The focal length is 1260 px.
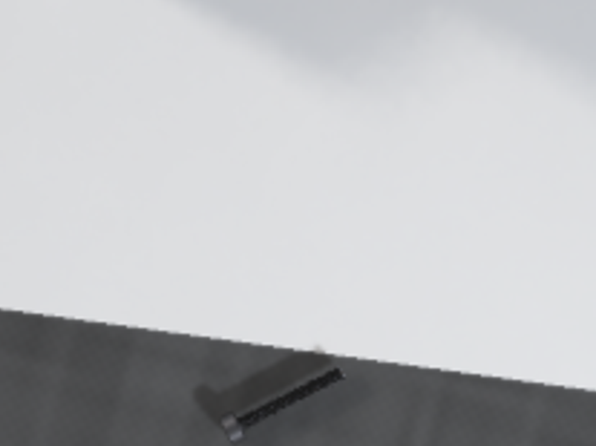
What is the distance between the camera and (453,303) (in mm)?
221

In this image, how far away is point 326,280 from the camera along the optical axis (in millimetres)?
220

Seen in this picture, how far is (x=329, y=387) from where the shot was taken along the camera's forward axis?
22.1 cm

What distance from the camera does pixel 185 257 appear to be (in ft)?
0.721

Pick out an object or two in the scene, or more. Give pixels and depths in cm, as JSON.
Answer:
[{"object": "bolt", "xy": [272, 407], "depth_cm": 21.7}]

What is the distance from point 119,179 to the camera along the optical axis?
0.219 metres

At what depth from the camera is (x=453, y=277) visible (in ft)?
0.726
